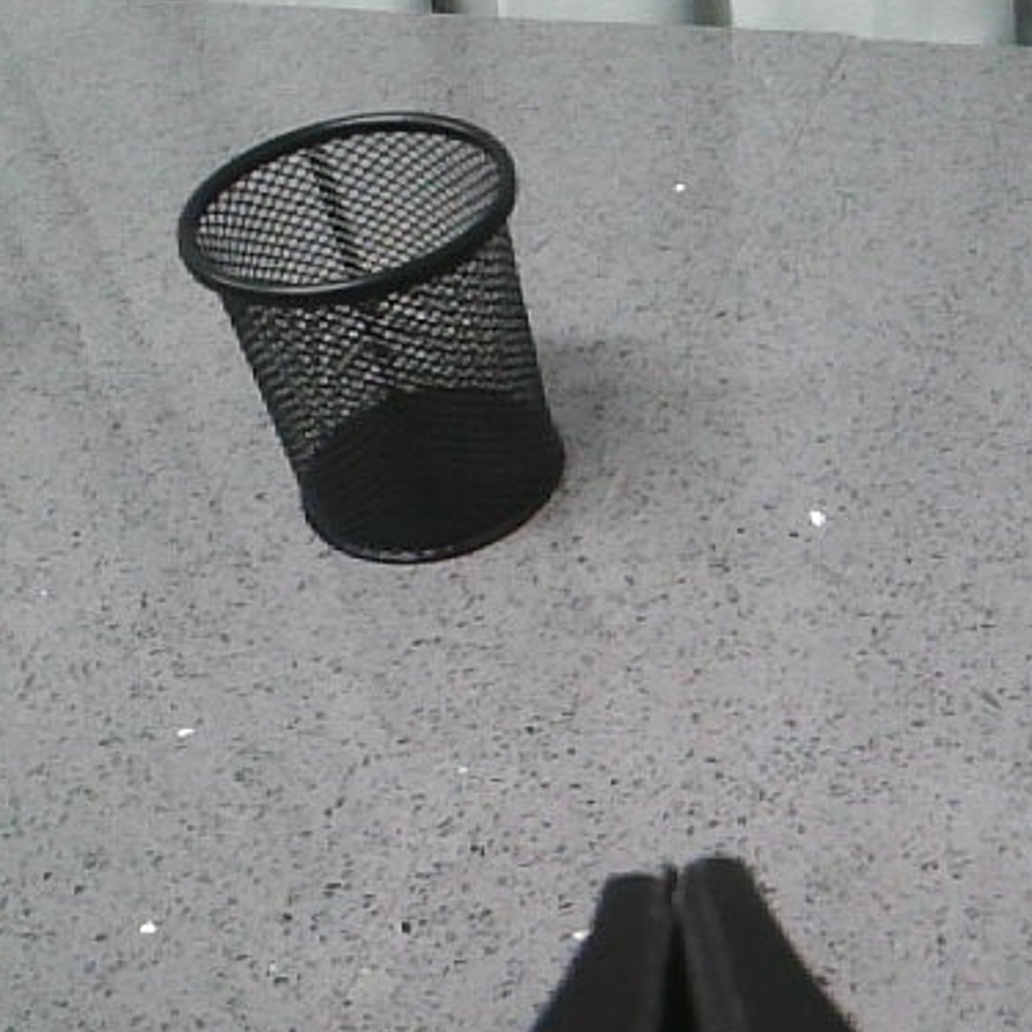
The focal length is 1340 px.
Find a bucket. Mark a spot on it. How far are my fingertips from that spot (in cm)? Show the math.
Where the fingertips would meet: at (690, 967), depth ≈ 11.7 cm
Bucket: at (375, 334), depth ≈ 33.5 cm
Forward = object depth - fingertip depth = 33.5 - 11.7 = 21.8 cm
Right of the fingertips ≈ -7.7 cm
Down from the fingertips ≈ -9.8 cm
Straight-line distance = √(forward² + right² + down²) = √(21.8² + (-7.7)² + (-9.8)²) = 25.1 cm
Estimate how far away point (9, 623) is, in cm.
39.4
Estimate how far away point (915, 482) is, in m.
0.396
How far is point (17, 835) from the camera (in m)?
0.340
